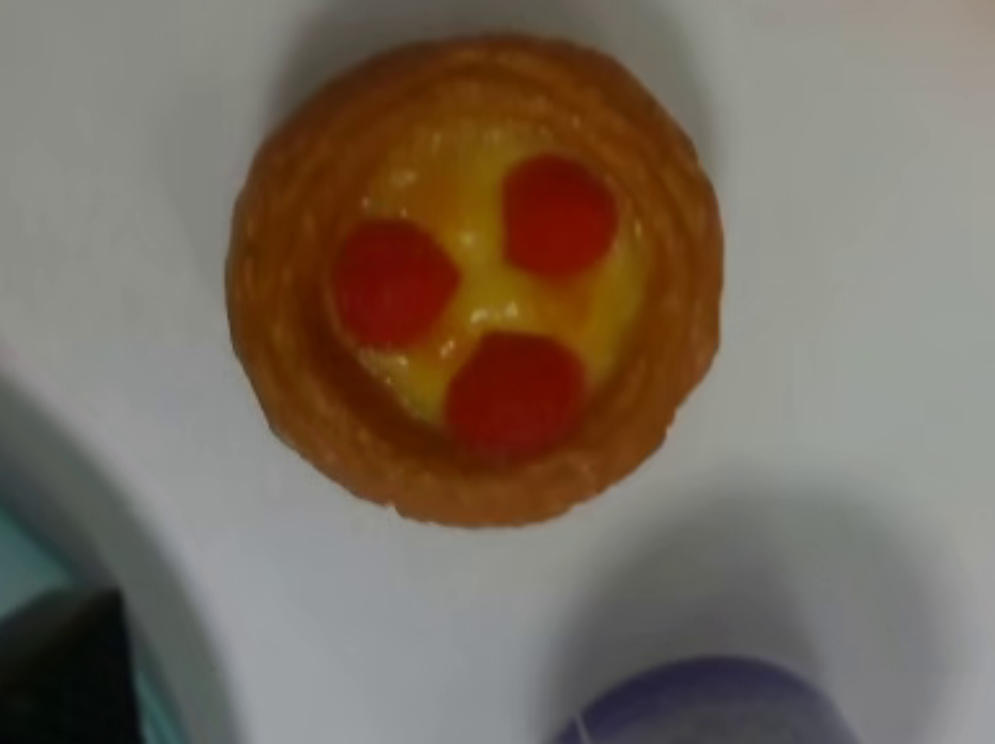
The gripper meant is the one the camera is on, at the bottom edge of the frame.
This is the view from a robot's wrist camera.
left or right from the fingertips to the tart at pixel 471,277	left
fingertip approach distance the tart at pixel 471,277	103 mm
